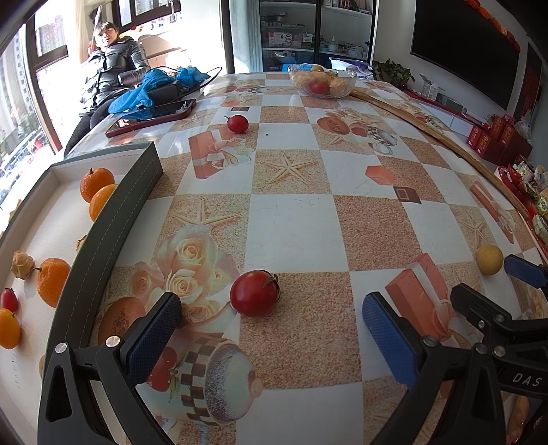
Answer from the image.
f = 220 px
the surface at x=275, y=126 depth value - 24.2 centimetres
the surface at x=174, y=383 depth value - 7.9 centimetres
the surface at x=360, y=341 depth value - 9.6 centimetres
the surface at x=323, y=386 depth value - 8.1 centimetres
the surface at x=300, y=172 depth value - 18.2 centimetres
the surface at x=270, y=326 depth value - 10.3 centimetres
